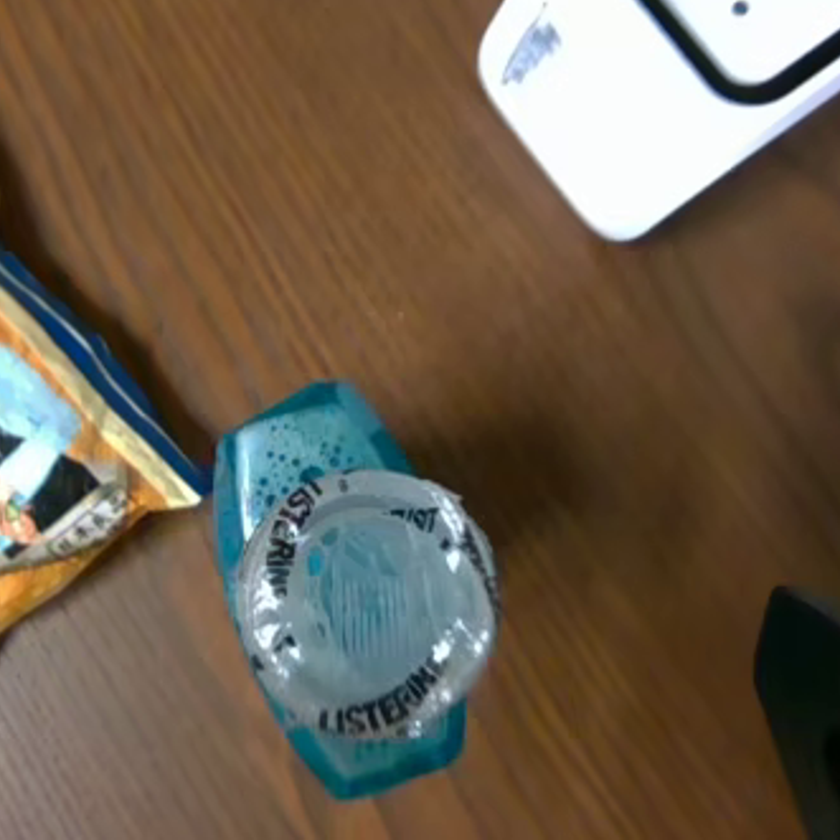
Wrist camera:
Pushing it toward the image centre, which direction does the white barcode scanner at (676, 36) go: right or left?
left
If someone crossed the white barcode scanner at (676, 36) over to the gripper's opposite side, would it move left or right as seen by the camera?
left
